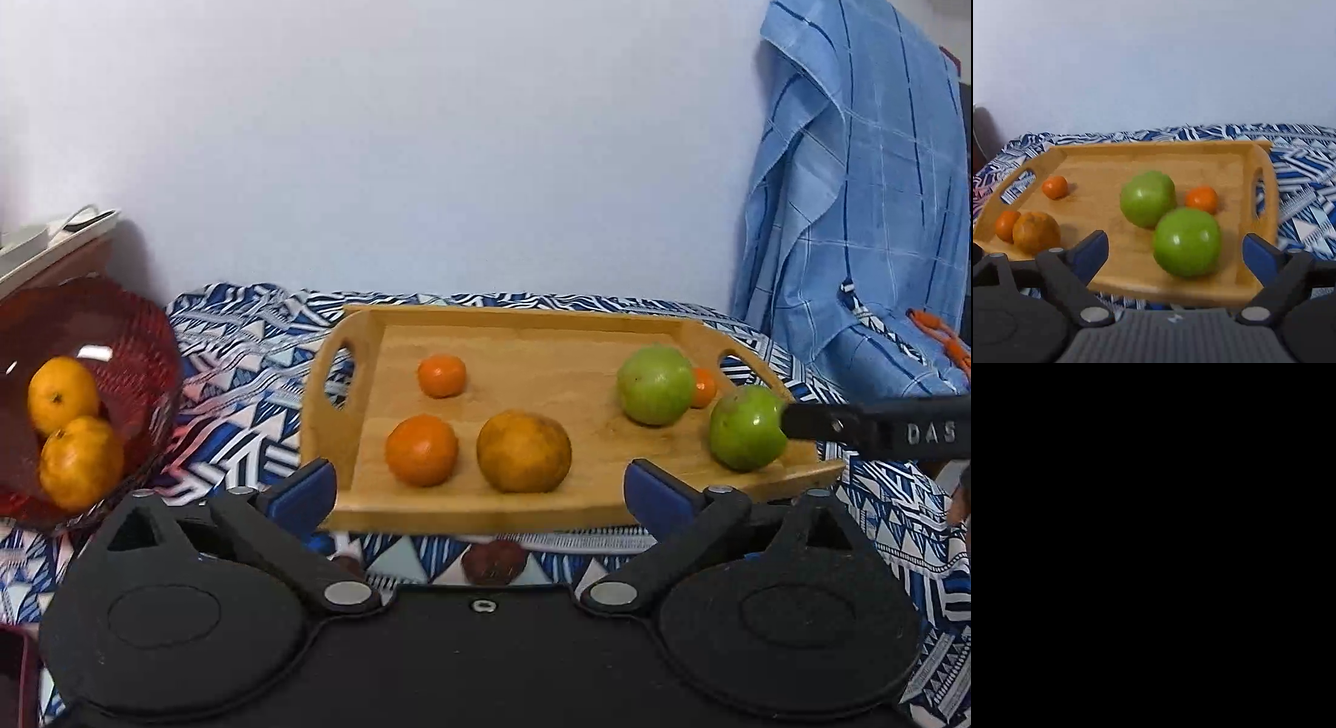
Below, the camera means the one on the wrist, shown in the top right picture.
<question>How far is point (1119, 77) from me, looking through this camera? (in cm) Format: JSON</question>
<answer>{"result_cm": 55.9}</answer>
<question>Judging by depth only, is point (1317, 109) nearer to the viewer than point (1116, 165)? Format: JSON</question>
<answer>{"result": false}</answer>
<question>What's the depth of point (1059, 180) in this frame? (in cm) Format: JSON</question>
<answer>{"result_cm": 36.0}</answer>
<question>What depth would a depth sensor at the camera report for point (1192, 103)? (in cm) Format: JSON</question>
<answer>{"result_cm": 56.2}</answer>
